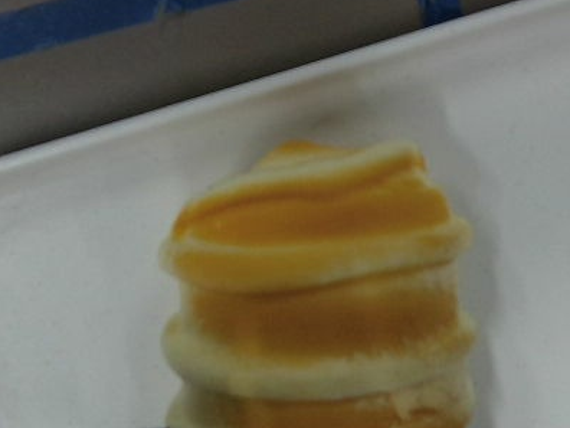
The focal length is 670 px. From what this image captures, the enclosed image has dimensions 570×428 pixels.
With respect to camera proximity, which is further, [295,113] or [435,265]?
[295,113]

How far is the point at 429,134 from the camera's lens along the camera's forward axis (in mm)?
159

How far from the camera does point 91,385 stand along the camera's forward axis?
173mm

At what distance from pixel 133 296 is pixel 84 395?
2.9cm

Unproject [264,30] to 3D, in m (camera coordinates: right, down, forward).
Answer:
(-0.005, -0.043, 0.156)

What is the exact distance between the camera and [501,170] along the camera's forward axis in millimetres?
162

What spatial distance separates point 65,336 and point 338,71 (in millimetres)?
94

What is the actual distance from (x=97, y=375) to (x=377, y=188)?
0.294 feet

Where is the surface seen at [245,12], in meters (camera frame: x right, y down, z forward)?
(-0.009, -0.047, 0.155)

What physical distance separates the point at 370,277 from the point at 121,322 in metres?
0.072

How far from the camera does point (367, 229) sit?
0.128 m

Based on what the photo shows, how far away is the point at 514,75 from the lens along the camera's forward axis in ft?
0.513

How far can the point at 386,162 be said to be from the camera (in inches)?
5.30

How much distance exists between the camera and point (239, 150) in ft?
0.510

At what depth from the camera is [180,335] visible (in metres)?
0.136

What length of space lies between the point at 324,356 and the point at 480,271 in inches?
2.37

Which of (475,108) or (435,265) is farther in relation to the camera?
(475,108)

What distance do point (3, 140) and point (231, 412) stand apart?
8.5cm

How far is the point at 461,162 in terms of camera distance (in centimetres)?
16.1

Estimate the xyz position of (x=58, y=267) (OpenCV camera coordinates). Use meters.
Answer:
(-0.055, 0.013, 0.166)

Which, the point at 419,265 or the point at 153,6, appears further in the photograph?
the point at 153,6
